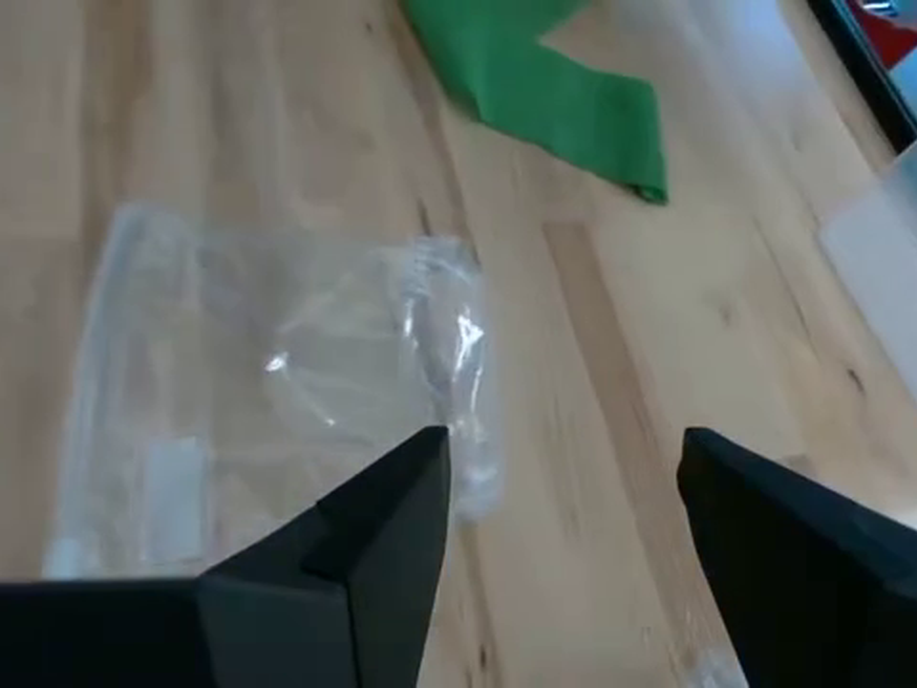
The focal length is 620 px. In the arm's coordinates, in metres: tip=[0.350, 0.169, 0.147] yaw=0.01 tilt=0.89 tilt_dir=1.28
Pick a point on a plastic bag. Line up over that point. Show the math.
Plastic bag: at (281, 346)
Going straight down, the gripper lands at: (398, 566)
Error right in the picture ≈ -0.058 m
Error up in the picture ≈ 0.087 m
Picture right, in the arm's axes = (cos(yaw), sin(yaw)) = (cos(0.01), sin(0.01)) = (1.000, 0.010)
Picture up, in the arm's axes = (-sin(yaw), cos(yaw)) = (-0.010, 1.000)
Move = error right * picture right + error up * picture up = -0.058 * (1.000, 0.010) + 0.087 * (-0.010, 1.000) = (-0.059, 0.086) m
New position = tip + move = (0.350, 0.169) + (-0.059, 0.086) = (0.291, 0.255) m
Distance to move = sqrt((-0.059)^2 + 0.086^2) = 0.104 m
Lined up already (within 0.02 m)? 0.104 >= 0.02, so no
